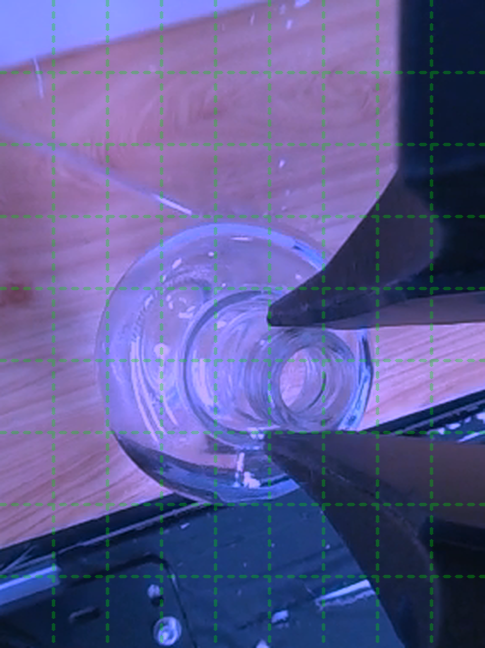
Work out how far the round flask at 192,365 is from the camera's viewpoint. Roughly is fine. 17 cm
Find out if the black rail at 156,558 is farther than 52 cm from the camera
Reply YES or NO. NO
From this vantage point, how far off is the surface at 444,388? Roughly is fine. 35 cm
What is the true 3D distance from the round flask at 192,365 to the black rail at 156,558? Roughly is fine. 19 cm
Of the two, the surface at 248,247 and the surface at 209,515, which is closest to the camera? The surface at 248,247
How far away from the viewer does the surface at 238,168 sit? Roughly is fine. 33 cm
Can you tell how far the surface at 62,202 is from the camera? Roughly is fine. 31 cm
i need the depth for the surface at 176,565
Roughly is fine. 33 cm
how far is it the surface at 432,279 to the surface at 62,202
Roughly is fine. 28 cm
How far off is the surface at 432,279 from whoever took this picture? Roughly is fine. 6 cm
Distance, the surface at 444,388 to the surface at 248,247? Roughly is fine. 20 cm
